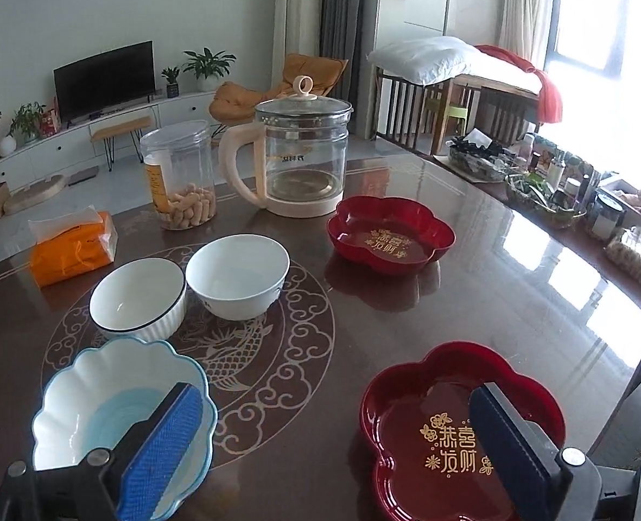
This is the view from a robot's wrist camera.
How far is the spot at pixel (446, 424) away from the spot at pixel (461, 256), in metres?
0.291 m

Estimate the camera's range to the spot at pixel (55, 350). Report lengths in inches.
About 12.0 in from the camera.

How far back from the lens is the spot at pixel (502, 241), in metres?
I'd estimate 0.521 m.

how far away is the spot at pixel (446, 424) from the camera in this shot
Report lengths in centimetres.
Somewhere near 24.9 cm.

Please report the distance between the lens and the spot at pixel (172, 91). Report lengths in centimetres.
It's 236.2 cm away.

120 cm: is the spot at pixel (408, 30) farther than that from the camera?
Yes

